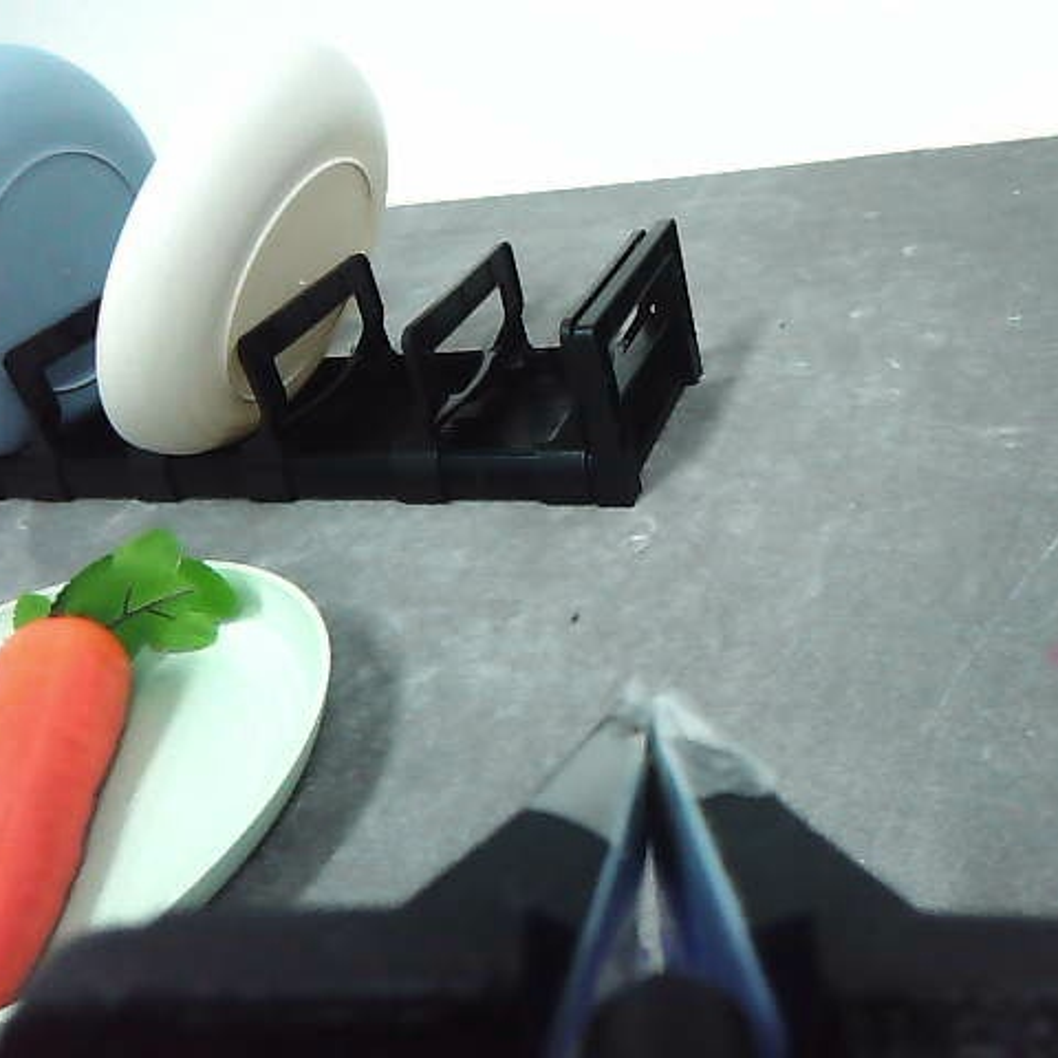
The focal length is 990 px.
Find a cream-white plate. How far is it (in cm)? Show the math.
Pixel: (241, 245)
Endpoints: (115, 426), (351, 64)
Size in the image = √((351 − 115)² + (426 − 64)²) = 432 px
Physical size ≈ 17.8 cm
Depth = focal length × physical size / size in the image = 990 × 17.8 / 432 = 40.8 cm
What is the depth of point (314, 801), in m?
0.302
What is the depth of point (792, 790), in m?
0.269
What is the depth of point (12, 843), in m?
0.268
